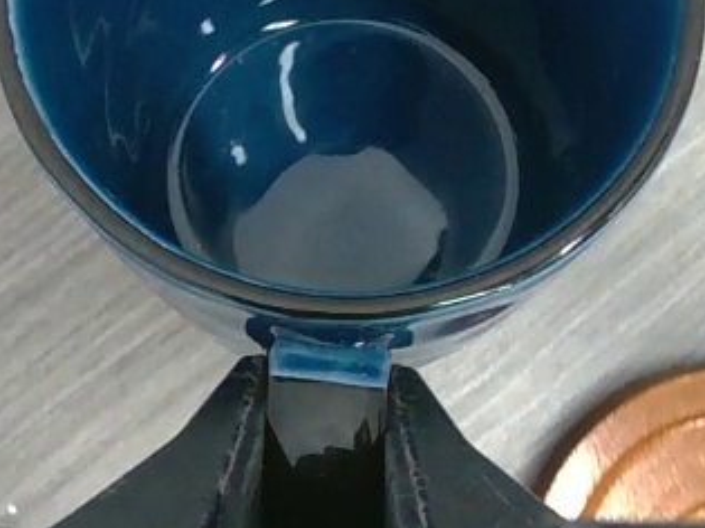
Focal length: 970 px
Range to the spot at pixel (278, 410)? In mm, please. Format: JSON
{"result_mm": 126}
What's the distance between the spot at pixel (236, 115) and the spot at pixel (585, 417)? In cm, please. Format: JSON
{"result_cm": 13.6}
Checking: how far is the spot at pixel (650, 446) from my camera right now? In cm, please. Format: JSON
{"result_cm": 25.2}
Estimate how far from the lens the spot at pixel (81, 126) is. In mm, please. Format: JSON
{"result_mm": 136}
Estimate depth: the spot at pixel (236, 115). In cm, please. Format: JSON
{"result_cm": 18.0}
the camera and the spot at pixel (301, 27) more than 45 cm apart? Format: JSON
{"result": false}
